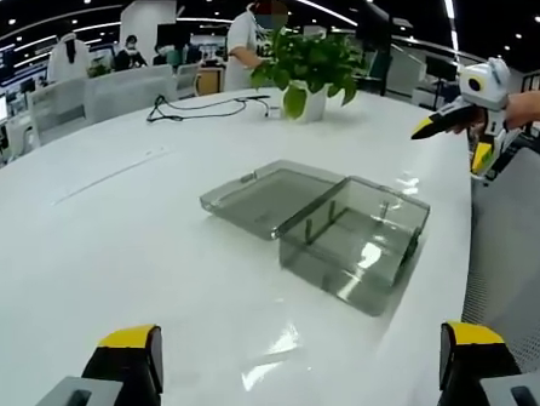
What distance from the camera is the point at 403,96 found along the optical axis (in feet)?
15.917

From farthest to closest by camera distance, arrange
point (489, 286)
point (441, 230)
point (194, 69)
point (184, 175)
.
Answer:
point (194, 69)
point (184, 175)
point (441, 230)
point (489, 286)

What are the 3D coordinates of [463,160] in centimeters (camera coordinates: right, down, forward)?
(56.1, -13.4, 58.5)

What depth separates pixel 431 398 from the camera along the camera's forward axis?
0.120 meters

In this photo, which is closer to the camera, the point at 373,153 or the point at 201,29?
the point at 373,153

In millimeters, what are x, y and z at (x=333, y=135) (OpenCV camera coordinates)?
(163, -179, 637)

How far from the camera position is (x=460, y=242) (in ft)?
0.900

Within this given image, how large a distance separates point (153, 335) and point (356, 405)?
0.143 meters

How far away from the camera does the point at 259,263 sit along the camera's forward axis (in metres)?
0.251

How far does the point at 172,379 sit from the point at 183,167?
0.363 m

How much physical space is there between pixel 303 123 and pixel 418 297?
61.3 cm

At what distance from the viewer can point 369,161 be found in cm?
49.5

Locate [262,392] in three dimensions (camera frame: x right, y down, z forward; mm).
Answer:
(-9, 130, 141)

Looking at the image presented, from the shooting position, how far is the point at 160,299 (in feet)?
0.675

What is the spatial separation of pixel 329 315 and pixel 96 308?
220 mm

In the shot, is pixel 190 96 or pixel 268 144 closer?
pixel 268 144

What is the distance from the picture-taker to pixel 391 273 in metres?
0.235

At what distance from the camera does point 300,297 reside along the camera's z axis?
0.215m

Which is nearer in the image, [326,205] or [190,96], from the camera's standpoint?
[326,205]

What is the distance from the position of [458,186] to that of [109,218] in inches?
24.99

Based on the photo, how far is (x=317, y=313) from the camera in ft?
0.655

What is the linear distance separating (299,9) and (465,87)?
5.742 meters

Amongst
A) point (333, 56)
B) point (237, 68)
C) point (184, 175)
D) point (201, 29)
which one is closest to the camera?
point (184, 175)
